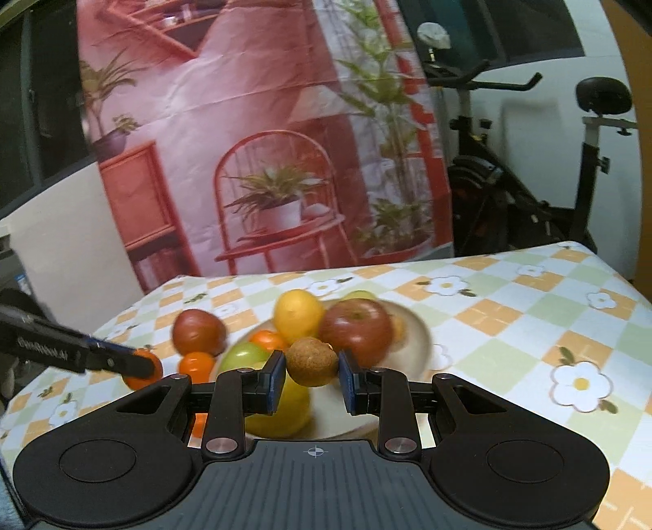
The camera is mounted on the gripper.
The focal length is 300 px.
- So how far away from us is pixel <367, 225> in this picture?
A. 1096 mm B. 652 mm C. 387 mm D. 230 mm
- A
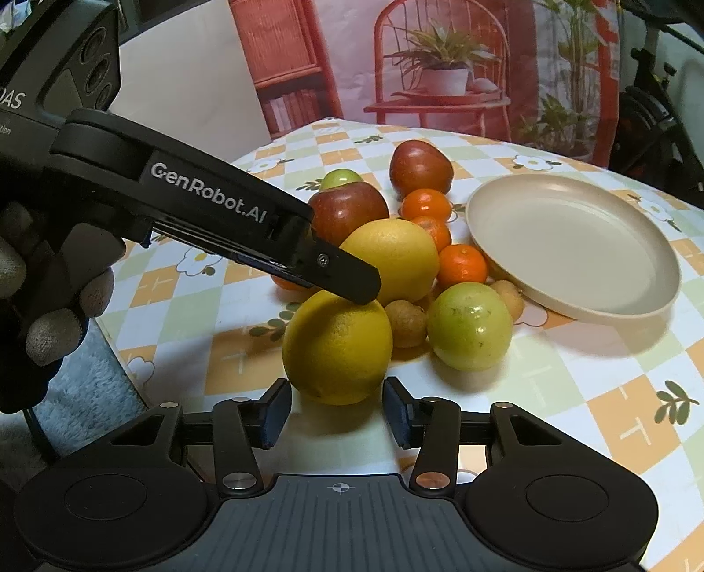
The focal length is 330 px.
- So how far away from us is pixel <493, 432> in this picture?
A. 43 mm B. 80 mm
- B
